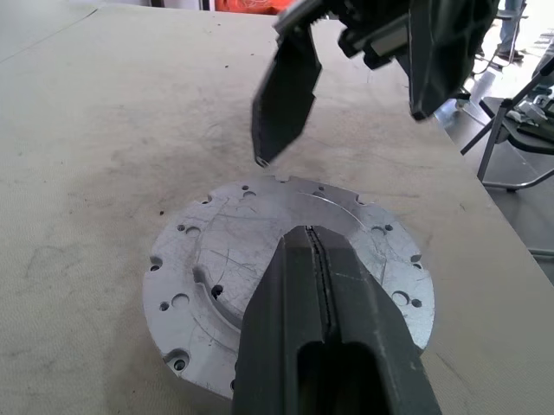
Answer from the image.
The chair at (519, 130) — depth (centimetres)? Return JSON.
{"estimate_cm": 87.9}
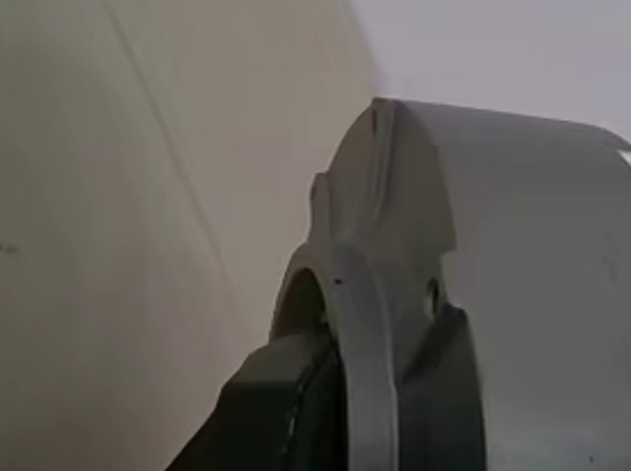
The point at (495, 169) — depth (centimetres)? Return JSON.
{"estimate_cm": 8.8}
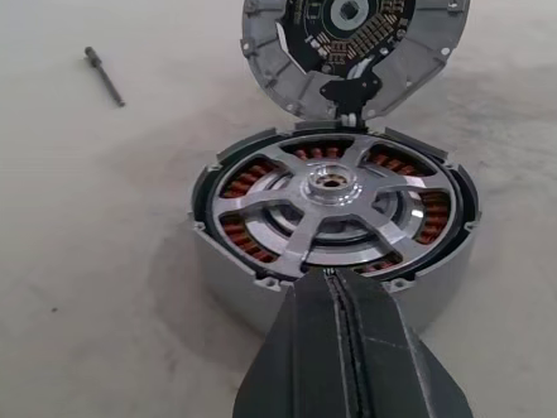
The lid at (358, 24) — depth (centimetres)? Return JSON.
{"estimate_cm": 20.0}
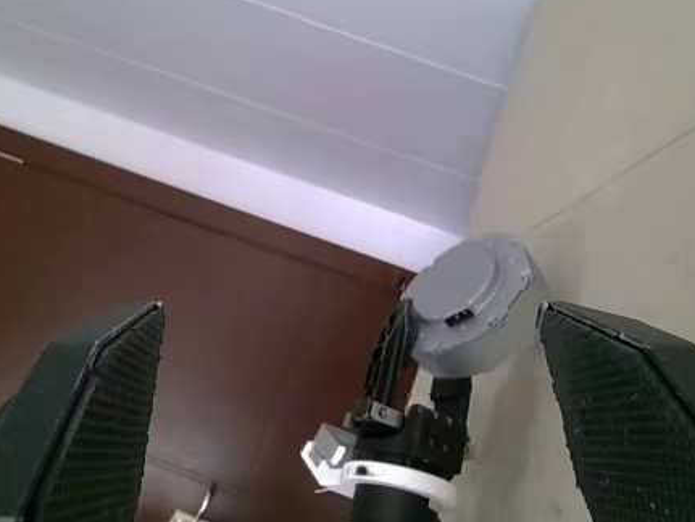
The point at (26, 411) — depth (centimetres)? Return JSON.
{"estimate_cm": 6.5}
